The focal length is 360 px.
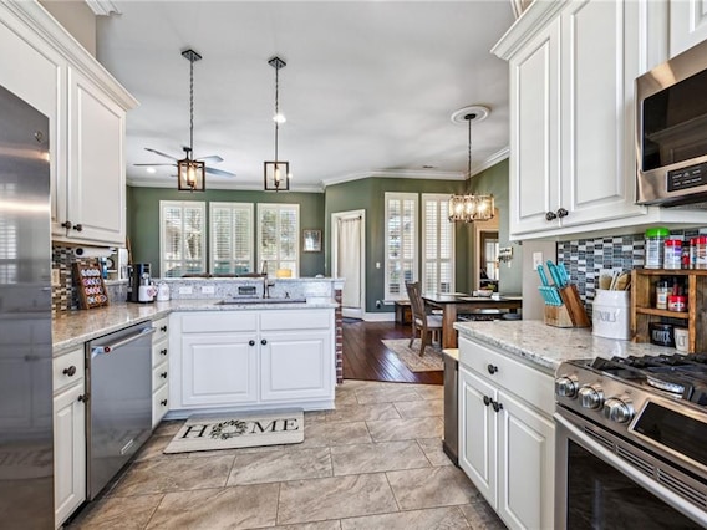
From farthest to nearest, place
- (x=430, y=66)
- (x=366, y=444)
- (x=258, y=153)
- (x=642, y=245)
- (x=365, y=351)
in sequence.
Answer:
(x=258, y=153) > (x=365, y=351) > (x=430, y=66) > (x=366, y=444) > (x=642, y=245)

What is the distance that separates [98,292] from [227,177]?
15.1ft

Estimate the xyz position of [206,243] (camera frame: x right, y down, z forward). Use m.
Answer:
(-3.38, -0.50, 8.04)

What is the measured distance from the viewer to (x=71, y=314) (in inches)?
89.1

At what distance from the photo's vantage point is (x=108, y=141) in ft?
7.61

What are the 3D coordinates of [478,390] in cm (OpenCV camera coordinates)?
(59, 59, 170)

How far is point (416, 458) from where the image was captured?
2185mm

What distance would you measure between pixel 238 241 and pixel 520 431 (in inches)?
302

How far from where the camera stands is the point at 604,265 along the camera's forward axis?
5.94ft

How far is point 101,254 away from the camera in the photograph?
2.57 meters

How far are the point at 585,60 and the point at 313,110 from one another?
10.9ft

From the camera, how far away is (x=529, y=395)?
1324mm

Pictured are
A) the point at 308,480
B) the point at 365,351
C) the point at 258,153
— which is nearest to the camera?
the point at 308,480

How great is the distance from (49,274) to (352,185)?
21.6 feet

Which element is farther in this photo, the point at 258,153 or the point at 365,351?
the point at 258,153

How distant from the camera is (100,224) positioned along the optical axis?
2221 millimetres

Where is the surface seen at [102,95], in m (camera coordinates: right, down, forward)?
(-1.61, -1.09, 2.24)

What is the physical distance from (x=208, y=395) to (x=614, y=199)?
2719 mm

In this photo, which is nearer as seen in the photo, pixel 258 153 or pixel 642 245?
pixel 642 245

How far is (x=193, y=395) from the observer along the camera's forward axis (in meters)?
2.63

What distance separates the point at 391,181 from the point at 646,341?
6132 millimetres

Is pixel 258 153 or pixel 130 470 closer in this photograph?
pixel 130 470

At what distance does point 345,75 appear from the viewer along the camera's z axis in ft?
11.3
